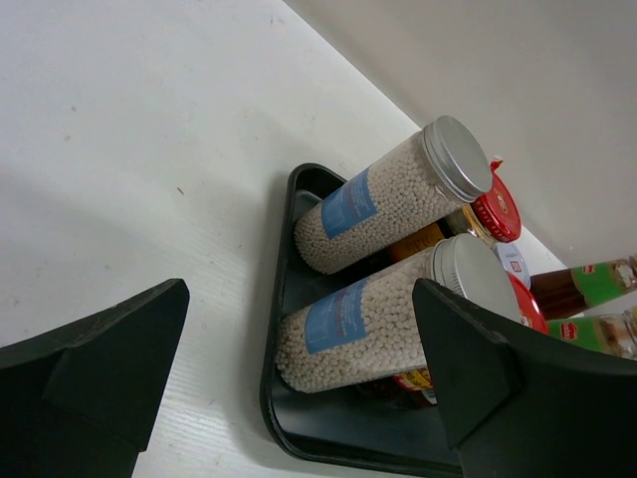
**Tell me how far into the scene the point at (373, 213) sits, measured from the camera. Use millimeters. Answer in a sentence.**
Seen from the camera, the point at (373, 213) lies at a depth of 270 mm.

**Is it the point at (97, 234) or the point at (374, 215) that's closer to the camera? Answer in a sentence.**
Looking at the point at (97, 234) and the point at (374, 215), what sits nearer the lens is the point at (97, 234).

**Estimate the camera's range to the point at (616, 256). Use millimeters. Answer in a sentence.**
In this image, the depth of the point at (616, 256) is roughly 827 mm.

